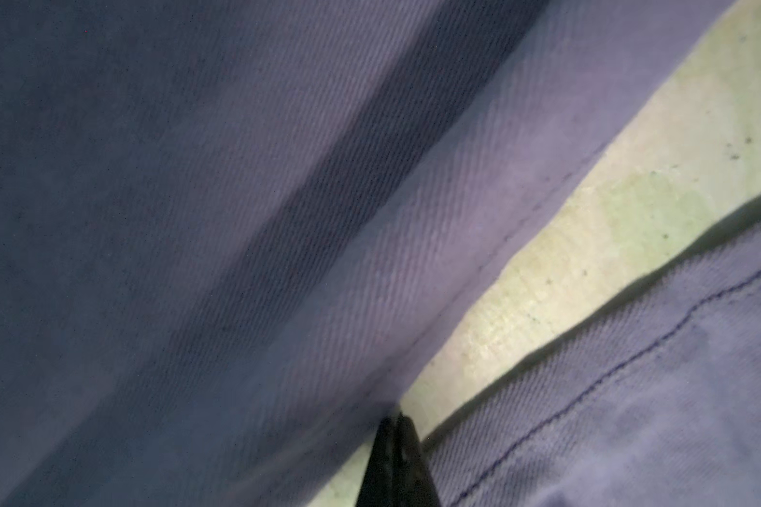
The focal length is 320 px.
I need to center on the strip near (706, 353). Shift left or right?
right

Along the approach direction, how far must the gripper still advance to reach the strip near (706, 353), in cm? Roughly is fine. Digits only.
1

